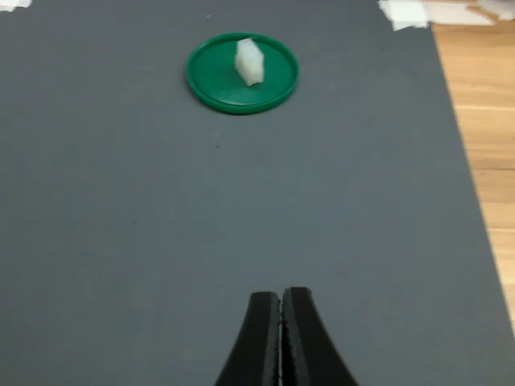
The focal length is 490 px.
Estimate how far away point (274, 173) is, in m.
0.34
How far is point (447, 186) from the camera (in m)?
0.34
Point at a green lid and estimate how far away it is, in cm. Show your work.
Pixel: (215, 82)
Edges: (187, 73), (298, 73)
Size in the image = 298 − 187 = 111 px
Real size ≈ 8.5 cm
Depth = focal length × real size / size in the image = 490 × 8.5 / 111 = 37.5 cm
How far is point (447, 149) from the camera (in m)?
0.35
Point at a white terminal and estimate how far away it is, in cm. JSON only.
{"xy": [249, 60], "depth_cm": 36.5}
